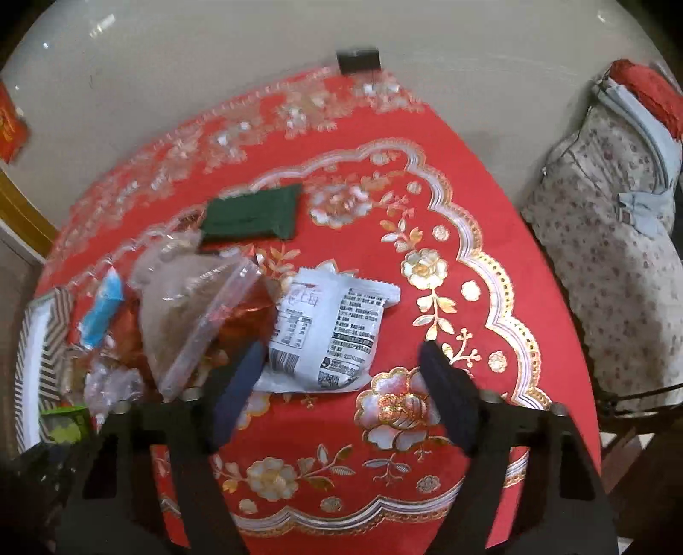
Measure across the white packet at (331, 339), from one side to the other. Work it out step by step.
True size ≈ 5.3 cm
Edge pixels: (275, 321), (375, 353)
Size in pixels = √((375 − 275)² + (353 − 321)²) = 105 px
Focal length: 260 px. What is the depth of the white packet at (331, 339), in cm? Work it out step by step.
Distance from the camera = focal length × true size ÷ size in pixels = 260 × 5.3 ÷ 105 = 13.1 cm
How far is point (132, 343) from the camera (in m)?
0.143
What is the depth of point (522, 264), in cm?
14.1
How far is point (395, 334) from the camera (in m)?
0.140
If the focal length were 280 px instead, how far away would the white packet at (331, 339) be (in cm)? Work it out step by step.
Distance from the camera = focal length × true size ÷ size in pixels = 280 × 5.3 ÷ 105 = 14.1 cm
